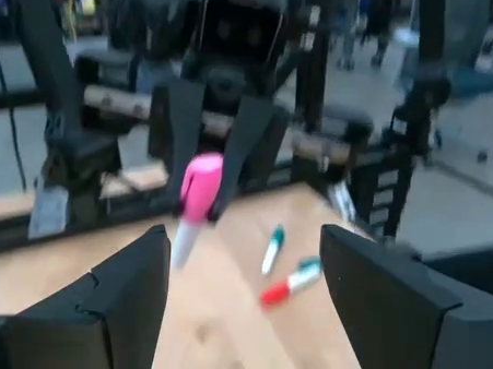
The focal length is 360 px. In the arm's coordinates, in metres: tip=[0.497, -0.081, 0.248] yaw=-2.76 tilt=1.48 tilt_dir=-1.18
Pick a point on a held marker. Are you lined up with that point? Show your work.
Held marker: at (201, 187)
Where the gripper would land if lowered vertically: below the picture
Gap right in the picture ≈ -0.014 m
Gap up in the picture ≈ 0.043 m
Picture right, in the arm's axes = (cos(yaw), sin(yaw)) = (cos(-2.76), sin(-2.76)) = (-0.928, -0.372)
Picture up, in the arm's axes = (-sin(yaw), cos(yaw)) = (0.372, -0.928)
Move = gap right × picture right + gap up × picture up = -0.014 × (-0.928, -0.372) + 0.043 × (0.372, -0.928) = (0.029, -0.035) m
Target = tip + move = (0.497, -0.081) + (0.029, -0.035) = (0.526, -0.116) m
Length of the move = √(0.029² + (-0.035)²) = 0.045 m
Lined up (within 0.02 m)? 0.045 ≥ 0.02, so no
